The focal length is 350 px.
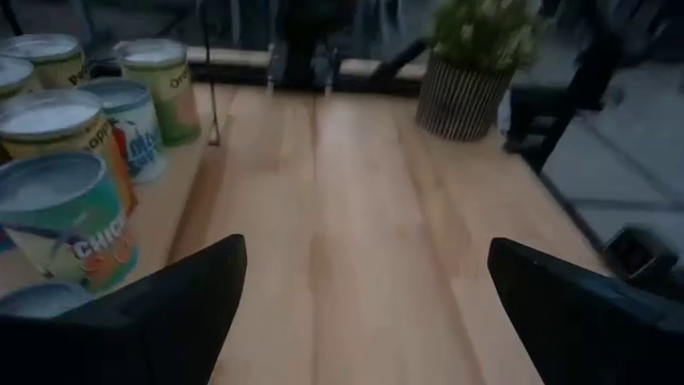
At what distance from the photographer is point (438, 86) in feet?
1.774

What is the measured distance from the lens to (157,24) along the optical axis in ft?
9.398

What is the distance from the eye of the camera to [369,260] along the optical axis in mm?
361

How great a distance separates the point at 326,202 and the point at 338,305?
0.142 meters

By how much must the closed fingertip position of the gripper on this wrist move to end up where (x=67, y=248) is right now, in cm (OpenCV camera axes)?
(-18.8, 1.5, 11.0)

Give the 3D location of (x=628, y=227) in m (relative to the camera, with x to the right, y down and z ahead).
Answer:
(0.313, 0.035, 0.376)

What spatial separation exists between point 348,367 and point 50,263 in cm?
22.3

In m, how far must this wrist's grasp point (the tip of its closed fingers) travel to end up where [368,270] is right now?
0.250

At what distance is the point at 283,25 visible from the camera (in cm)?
58.5

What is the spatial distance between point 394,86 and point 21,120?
1.895 ft

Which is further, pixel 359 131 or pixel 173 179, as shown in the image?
pixel 359 131

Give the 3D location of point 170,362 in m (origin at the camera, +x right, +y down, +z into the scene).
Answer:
(-0.033, 0.032, 0.065)

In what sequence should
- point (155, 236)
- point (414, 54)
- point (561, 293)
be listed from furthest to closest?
1. point (414, 54)
2. point (155, 236)
3. point (561, 293)

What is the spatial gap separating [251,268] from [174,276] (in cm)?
27.3

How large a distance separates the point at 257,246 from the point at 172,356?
11.77 inches

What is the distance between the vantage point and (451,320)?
1.046 feet

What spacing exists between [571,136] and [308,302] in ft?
8.465

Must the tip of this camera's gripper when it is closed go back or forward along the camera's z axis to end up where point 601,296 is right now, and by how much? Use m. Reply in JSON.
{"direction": "back", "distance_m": 0.040}

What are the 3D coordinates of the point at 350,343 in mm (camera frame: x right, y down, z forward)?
(5, 125, 290)

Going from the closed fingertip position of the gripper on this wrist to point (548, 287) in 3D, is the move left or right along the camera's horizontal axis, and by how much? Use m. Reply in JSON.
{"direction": "right", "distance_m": 0.039}

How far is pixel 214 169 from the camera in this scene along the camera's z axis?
449 millimetres

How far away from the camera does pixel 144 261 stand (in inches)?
10.95

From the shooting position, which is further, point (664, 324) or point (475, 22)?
point (475, 22)

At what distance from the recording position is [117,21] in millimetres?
2731

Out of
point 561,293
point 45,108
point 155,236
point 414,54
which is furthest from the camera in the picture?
point 414,54

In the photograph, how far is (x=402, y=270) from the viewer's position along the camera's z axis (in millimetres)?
357

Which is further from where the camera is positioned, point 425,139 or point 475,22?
point 425,139
